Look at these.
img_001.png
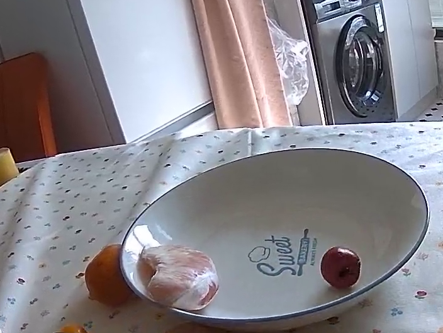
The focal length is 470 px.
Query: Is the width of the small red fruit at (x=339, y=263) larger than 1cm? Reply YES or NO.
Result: YES
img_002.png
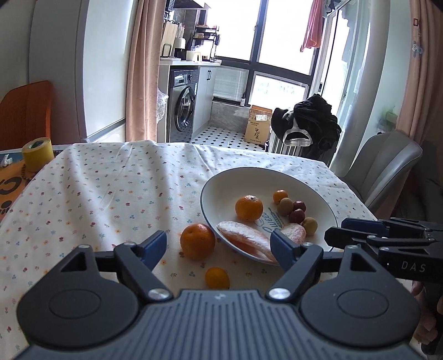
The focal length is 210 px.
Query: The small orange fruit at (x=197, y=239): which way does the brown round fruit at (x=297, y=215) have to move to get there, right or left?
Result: left
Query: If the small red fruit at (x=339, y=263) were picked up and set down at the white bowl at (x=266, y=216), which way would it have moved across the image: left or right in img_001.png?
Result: left
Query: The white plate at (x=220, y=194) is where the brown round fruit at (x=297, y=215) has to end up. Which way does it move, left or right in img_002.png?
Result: left
